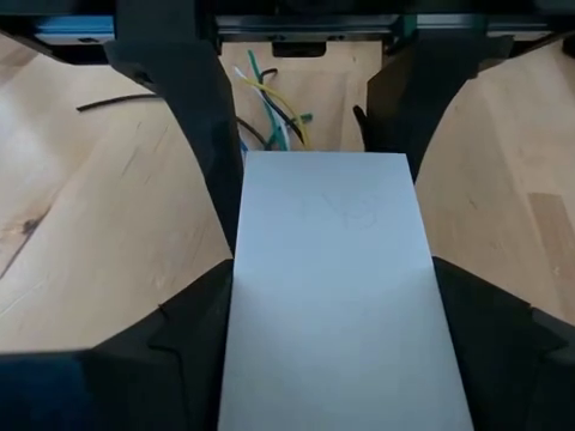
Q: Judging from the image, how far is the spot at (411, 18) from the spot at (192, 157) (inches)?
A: approximately 5.2 in
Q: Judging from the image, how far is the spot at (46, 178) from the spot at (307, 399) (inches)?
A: approximately 7.2 in
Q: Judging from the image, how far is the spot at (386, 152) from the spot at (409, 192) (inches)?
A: approximately 0.9 in
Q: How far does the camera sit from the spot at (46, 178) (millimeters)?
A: approximately 199 mm
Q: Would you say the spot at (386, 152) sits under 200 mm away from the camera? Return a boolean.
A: true
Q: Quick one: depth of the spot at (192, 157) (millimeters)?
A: approximately 203 mm
